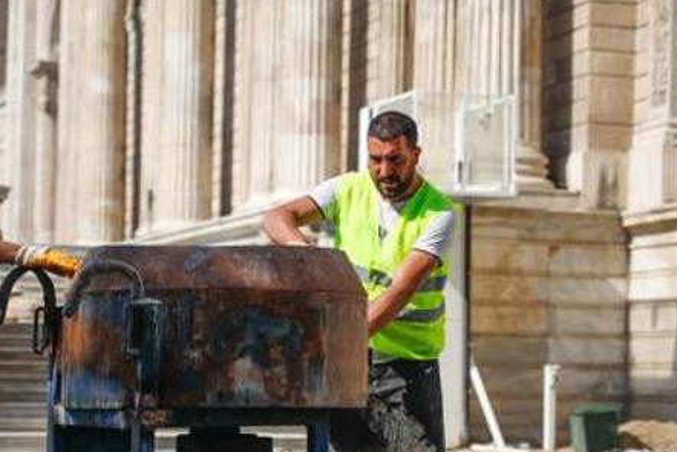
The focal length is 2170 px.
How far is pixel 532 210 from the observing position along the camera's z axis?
22.5 metres

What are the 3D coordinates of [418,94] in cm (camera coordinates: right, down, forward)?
(82, -134, 2204)

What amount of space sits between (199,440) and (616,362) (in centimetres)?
1586

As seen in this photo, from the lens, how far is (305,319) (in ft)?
21.8

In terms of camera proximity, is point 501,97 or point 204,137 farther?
point 204,137

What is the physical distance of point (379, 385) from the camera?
795 cm

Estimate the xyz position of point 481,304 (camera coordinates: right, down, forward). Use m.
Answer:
(1.46, 0.80, 22.26)

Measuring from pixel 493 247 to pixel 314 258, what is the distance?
15.6 m

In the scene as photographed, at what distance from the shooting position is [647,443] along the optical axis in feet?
70.1

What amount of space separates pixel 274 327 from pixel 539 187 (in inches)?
647

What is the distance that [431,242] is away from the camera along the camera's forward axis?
7.81 m

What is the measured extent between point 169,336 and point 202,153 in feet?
95.5

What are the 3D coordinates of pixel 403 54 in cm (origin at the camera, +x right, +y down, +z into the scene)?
(89, -235, 2978)

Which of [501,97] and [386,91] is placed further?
[386,91]

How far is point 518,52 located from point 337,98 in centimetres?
632

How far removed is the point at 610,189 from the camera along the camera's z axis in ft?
76.0

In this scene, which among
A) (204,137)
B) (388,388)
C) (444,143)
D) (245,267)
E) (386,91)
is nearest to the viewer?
(245,267)

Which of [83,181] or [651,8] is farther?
[83,181]

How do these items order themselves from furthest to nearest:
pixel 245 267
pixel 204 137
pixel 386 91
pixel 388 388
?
pixel 204 137, pixel 386 91, pixel 388 388, pixel 245 267

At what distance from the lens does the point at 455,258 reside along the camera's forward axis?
21.8 metres

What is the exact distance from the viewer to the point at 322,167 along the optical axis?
28683 millimetres

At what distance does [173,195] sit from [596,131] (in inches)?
523

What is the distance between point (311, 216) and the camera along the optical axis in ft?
26.6
